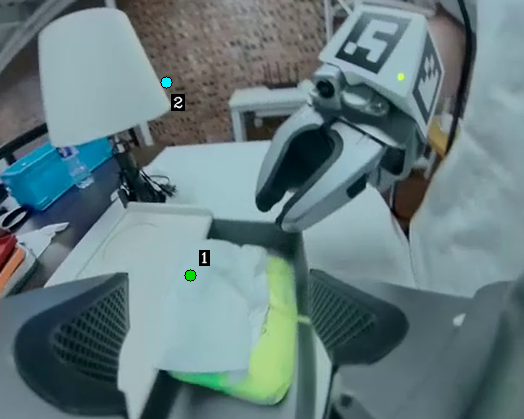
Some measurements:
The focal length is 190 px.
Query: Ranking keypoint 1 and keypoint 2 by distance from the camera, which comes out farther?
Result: keypoint 2
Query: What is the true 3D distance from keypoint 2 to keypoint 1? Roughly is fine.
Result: 2.30m
